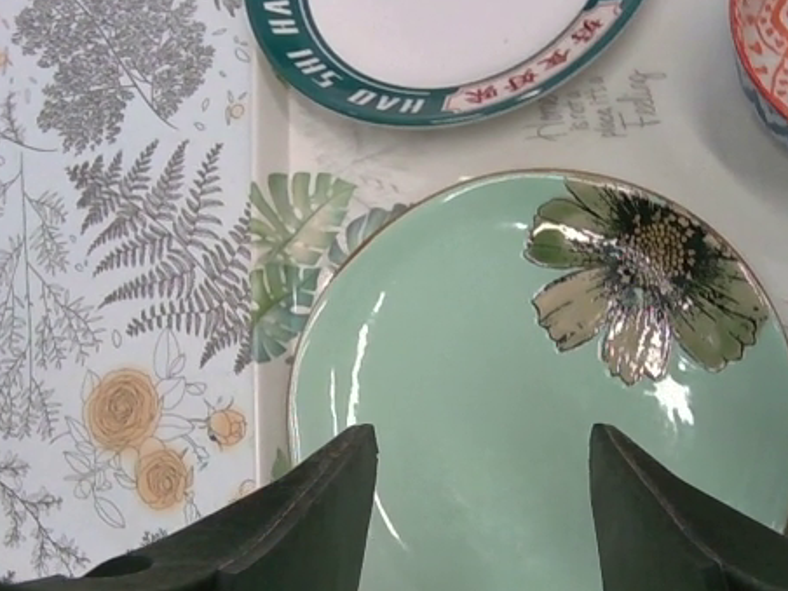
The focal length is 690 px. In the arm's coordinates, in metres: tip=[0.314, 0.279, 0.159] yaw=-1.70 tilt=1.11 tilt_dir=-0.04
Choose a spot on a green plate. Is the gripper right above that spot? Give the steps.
Green plate: at (539, 400)
Going straight down, the gripper lands at: (541, 476)
Offset right in the picture ≈ 0.000 m
Offset up in the picture ≈ 0.031 m
Picture right, in the arm's axes = (cos(yaw), sin(yaw)) = (cos(-1.70), sin(-1.70)) = (-0.129, -0.992)
Picture up, in the arm's axes = (-sin(yaw), cos(yaw)) = (0.992, -0.129)
Move = offset right · picture right + offset up · picture up = 0.000 · (-0.129, -0.992) + 0.031 · (0.992, -0.129) = (0.031, -0.004) m
Goal = tip + move = (0.314, 0.279) + (0.031, -0.004) = (0.345, 0.275) m
Length of the move = √(0.031² + (-0.004)²) = 0.031 m
Lined up (within 0.02 m)? 0.031 ≥ 0.02, so no
